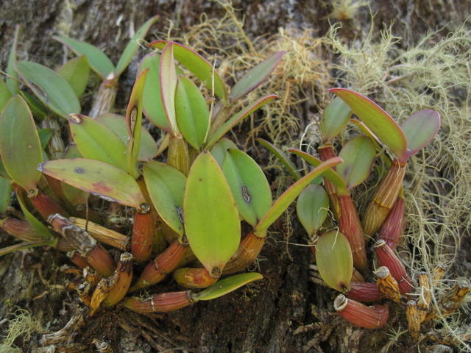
Query: What does the green leaf at (210, 215) measure across? A rough figure will do.
Result: I'd say 2 cm.
Query: How far from the camera would you say the green leaf at (210, 215) is? A rough figure will do.
Result: Depth: 28 cm.
Query: Along its longest axis, how long is the green leaf at (210, 215)? A rough figure will do.
Result: Probably 5 cm.
